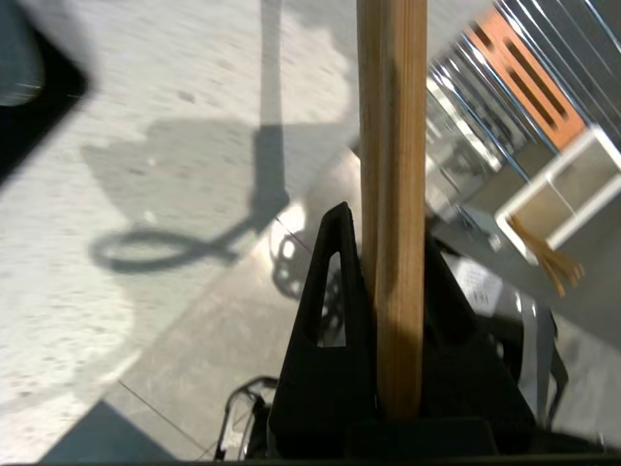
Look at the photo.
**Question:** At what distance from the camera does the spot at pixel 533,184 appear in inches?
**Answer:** 19.1 inches

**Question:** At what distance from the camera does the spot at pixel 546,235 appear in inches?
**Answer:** 20.2 inches

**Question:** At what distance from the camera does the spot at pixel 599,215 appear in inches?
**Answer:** 20.1 inches

